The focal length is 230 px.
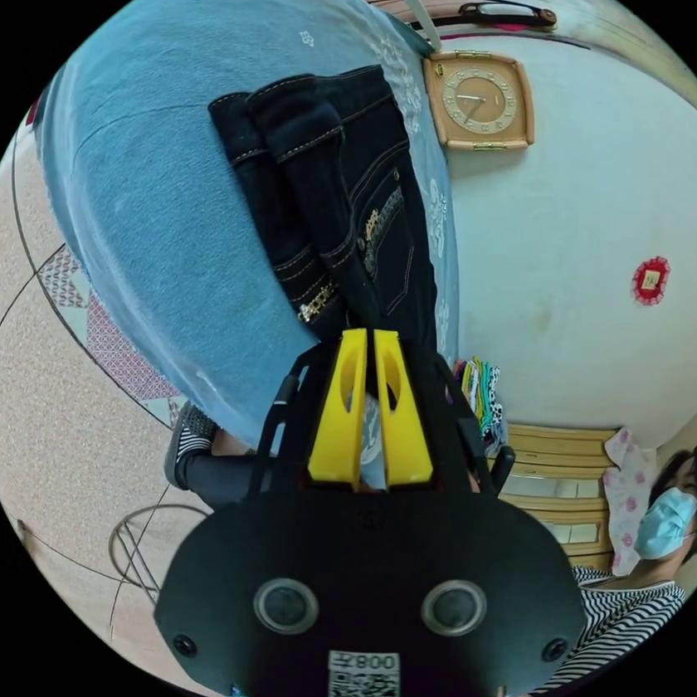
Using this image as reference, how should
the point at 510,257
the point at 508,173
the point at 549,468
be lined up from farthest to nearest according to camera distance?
1. the point at 549,468
2. the point at 510,257
3. the point at 508,173

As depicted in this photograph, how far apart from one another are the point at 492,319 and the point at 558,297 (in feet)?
1.656

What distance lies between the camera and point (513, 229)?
99.5 cm

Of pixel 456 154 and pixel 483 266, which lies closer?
pixel 456 154

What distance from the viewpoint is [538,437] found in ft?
6.391

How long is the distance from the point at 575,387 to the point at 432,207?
2.067 meters

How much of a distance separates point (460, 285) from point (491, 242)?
14.34 inches

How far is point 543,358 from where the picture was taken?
1450 mm

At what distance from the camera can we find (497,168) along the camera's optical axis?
31.85 inches

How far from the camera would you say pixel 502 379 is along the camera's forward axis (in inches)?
70.59

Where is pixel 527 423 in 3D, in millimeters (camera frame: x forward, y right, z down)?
(2098, 2032, 895)

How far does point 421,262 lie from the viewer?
46.5cm

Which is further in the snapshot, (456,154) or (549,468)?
(549,468)

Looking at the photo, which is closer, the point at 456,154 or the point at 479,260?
the point at 456,154

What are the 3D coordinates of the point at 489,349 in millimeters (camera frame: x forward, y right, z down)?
(1656, 1128, 18)

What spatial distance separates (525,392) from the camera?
1787 millimetres

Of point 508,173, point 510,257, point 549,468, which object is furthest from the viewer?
point 549,468

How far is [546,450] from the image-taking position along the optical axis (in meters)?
1.810

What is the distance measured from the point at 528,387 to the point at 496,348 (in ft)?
2.070

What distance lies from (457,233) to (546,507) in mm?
2666

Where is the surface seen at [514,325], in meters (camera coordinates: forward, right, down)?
(1.401, 1.195, -0.158)

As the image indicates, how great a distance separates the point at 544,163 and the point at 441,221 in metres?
0.725

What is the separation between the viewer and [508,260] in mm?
1134
